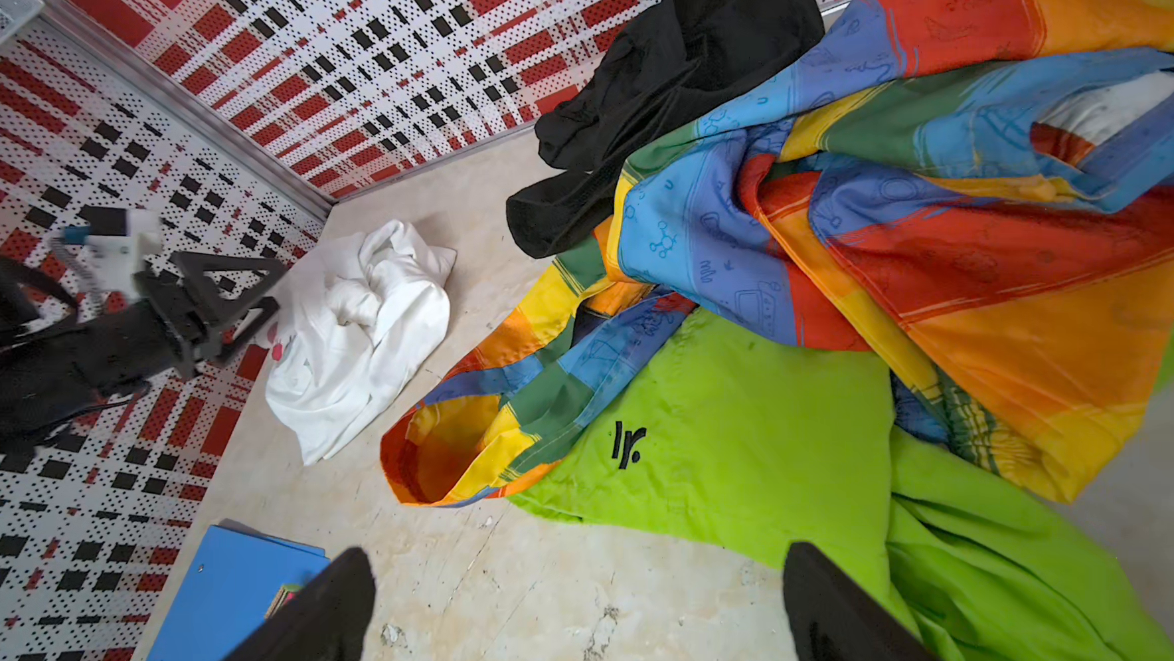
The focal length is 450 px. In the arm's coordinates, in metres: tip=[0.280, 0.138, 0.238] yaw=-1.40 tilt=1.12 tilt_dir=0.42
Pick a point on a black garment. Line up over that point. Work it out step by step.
Black garment: pixel (728, 28)
Where the gripper would land: (755, 612)
Offset right in the image: about 0.080 m, after correcting for the viewing angle (in raw pixels, the point is left of the landing spot)
Offset up in the image: about 0.400 m
Image right, in the arm's axes = (cos(yaw), sin(yaw)) = (cos(-1.40), sin(-1.40)) = (0.170, -0.985)
Image up, in the arm's axes = (-sin(yaw), cos(yaw)) = (0.985, 0.170)
Move = offset right * image right + offset up * image up = 0.080 * (0.170, -0.985) + 0.400 * (0.985, 0.170) = (0.408, -0.011) m
New position = tip + move = (0.280, 0.138) + (0.408, -0.011) = (0.688, 0.127) m
Length of the move = sqrt(0.408^2 + (-0.011)^2) = 0.408 m
Lined up before moving (within 0.02 m)? 0.408 >= 0.02, so no
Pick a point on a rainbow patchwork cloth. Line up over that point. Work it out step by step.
Rainbow patchwork cloth: pixel (962, 165)
Where the gripper would land: (755, 612)
Offset right in the image: about 0.137 m
Offset up in the image: about 0.139 m
Image right, in the arm's axes = (cos(yaw), sin(yaw)) = (cos(-1.40), sin(-1.40)) = (0.170, -0.985)
Image up, in the arm's axes = (-sin(yaw), cos(yaw)) = (0.985, 0.170)
Move = offset right * image right + offset up * image up = 0.137 * (0.170, -0.985) + 0.139 * (0.985, 0.170) = (0.160, -0.111) m
New position = tip + move = (0.280, 0.138) + (0.160, -0.111) = (0.440, 0.027) m
Length of the move = sqrt(0.160^2 + (-0.111)^2) = 0.195 m
Lined up before moving (within 0.02 m)? 0.195 >= 0.02, so no
